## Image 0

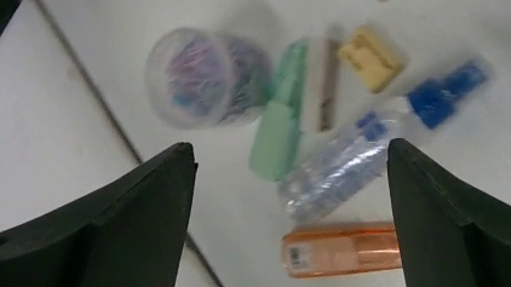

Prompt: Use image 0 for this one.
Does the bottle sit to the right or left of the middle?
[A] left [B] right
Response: B

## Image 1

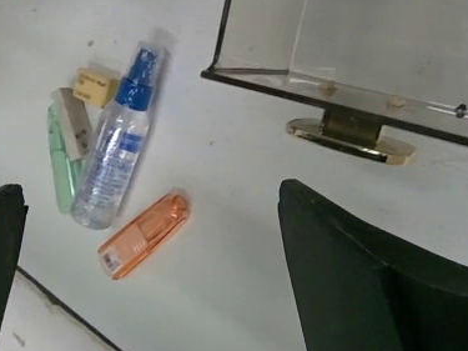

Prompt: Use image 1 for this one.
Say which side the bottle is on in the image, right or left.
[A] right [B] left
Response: B

